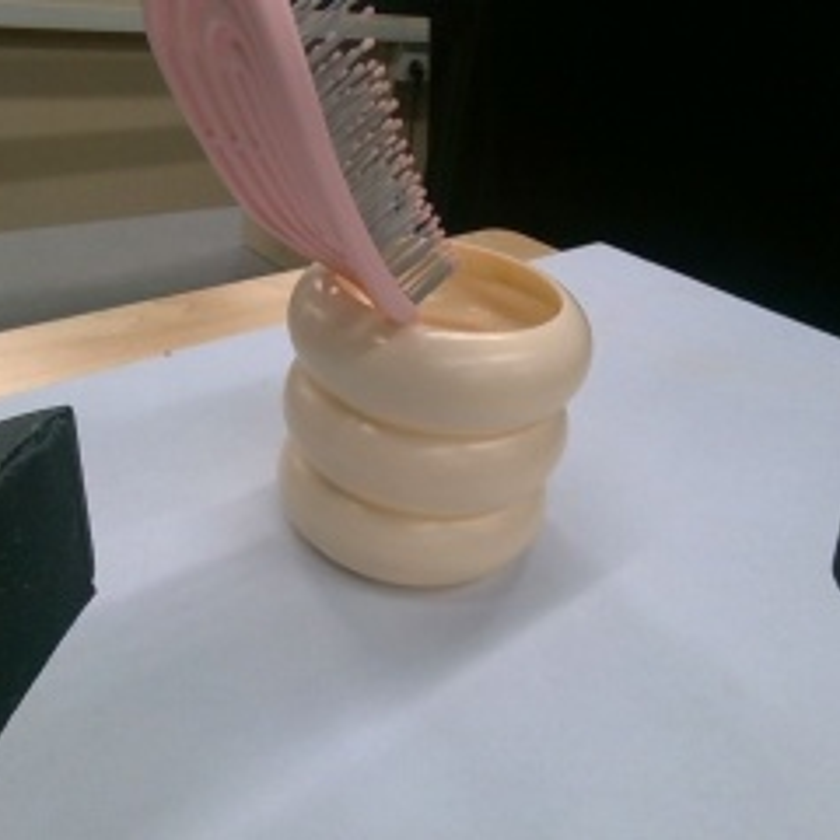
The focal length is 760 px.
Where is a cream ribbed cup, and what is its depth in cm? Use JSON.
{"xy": [425, 404], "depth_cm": 22.2}
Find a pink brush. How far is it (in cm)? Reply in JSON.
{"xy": [281, 89], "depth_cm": 15.8}
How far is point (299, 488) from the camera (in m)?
0.27
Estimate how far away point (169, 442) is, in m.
0.33
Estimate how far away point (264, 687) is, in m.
0.23
